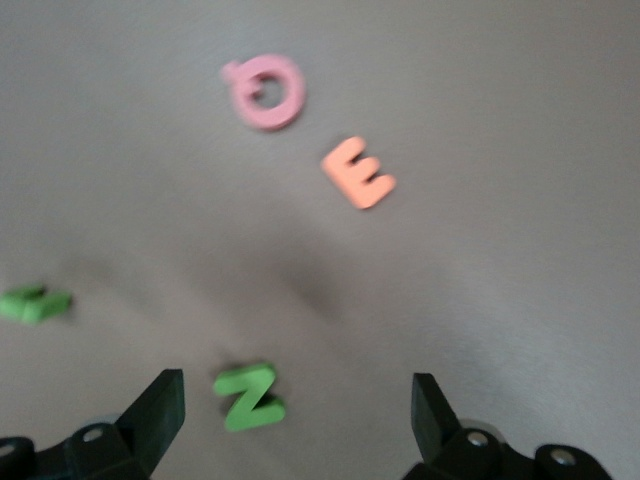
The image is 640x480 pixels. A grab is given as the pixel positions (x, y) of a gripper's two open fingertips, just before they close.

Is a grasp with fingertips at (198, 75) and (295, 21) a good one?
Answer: No

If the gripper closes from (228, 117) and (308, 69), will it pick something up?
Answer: Yes

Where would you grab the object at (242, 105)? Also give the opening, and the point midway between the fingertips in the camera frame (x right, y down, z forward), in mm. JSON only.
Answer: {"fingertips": [[219, 117], [317, 67]], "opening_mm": 53, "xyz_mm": [-26, -73, 187]}

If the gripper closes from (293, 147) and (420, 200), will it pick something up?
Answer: Yes

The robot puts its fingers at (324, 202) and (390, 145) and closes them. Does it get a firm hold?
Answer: Yes

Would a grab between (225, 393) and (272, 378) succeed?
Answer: No

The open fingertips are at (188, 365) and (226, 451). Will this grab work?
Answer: No

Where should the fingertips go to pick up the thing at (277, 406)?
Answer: [[203, 407], [299, 381]]

